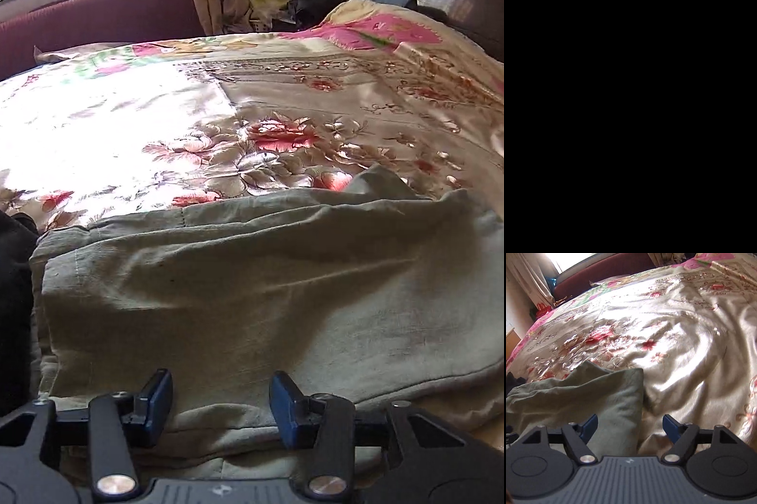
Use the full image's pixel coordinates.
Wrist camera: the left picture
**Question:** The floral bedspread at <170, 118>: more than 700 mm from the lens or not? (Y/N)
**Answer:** N

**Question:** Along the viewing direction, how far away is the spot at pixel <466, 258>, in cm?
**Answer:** 22.9 cm

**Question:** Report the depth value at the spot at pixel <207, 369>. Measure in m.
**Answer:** 0.157 m

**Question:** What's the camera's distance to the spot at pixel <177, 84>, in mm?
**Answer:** 598 mm

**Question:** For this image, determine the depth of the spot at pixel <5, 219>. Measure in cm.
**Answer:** 22.5 cm

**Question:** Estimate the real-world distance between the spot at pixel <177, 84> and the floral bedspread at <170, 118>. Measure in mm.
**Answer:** 178 mm

